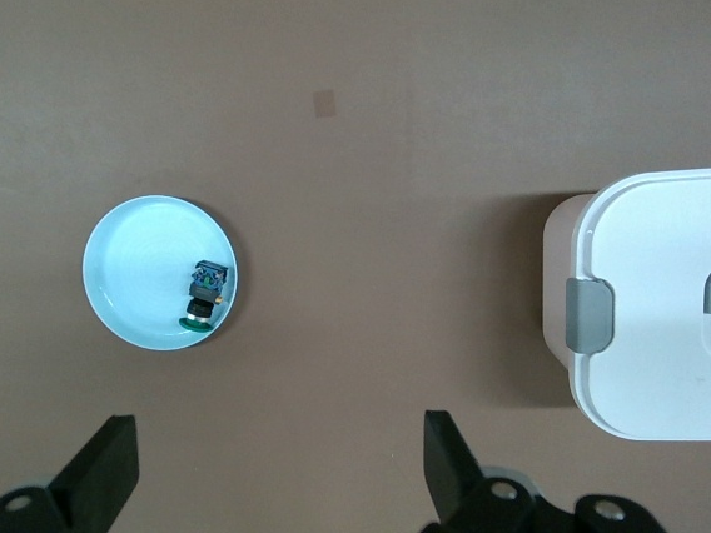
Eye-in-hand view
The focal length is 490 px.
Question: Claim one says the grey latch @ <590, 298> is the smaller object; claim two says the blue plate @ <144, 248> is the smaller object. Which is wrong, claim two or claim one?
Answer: claim two

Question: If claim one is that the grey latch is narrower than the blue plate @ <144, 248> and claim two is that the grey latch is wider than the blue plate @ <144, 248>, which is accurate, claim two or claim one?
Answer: claim one

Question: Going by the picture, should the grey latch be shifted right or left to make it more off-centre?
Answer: right

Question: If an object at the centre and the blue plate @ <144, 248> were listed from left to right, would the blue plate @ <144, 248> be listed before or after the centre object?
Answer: before

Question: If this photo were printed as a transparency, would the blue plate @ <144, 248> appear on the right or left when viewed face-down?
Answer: right

